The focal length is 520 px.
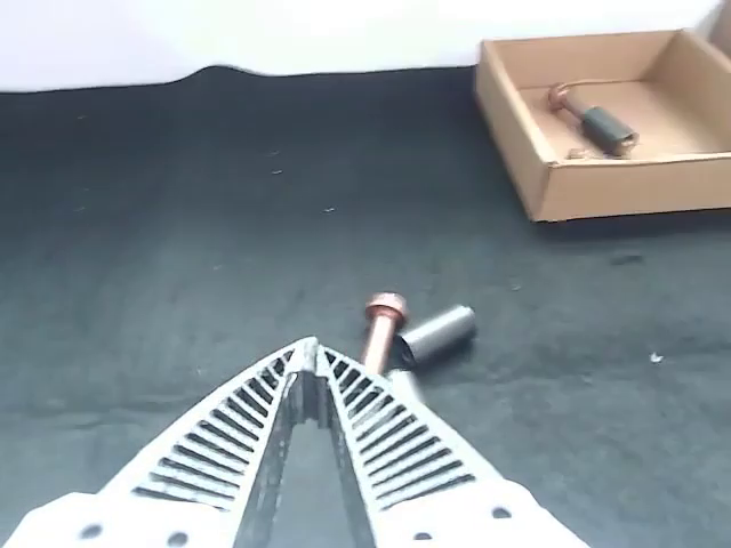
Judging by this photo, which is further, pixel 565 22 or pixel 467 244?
pixel 565 22

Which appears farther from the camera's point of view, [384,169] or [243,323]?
[384,169]

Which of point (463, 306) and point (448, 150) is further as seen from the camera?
point (448, 150)

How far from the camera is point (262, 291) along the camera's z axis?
24.4 centimetres

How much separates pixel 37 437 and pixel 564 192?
261 mm

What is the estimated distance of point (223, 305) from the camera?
237 millimetres

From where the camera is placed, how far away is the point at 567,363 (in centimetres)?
22.5

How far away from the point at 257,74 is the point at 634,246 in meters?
0.276

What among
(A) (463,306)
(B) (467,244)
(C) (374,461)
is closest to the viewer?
(C) (374,461)

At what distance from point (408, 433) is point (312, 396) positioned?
0.033m

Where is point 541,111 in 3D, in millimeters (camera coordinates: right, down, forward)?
(127, -107, 354)

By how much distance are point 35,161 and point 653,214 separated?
0.351m

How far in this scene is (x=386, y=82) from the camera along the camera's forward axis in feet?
1.226

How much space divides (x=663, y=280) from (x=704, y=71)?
177mm

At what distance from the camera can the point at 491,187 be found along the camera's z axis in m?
0.301

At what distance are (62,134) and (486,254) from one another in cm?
26.3

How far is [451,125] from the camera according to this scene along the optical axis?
0.342 meters

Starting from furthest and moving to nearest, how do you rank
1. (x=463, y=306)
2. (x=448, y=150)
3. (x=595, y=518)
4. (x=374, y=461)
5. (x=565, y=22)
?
(x=565, y=22) → (x=448, y=150) → (x=463, y=306) → (x=595, y=518) → (x=374, y=461)

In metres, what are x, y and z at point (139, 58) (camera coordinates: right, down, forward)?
(-0.157, -0.153, 0.379)

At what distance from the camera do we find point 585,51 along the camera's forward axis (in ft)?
1.180

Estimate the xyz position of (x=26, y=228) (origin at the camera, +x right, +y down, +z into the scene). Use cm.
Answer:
(-16.7, -2.0, 26.5)

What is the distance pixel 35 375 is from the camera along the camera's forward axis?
21.2cm

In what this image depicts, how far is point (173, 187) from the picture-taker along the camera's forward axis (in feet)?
0.948
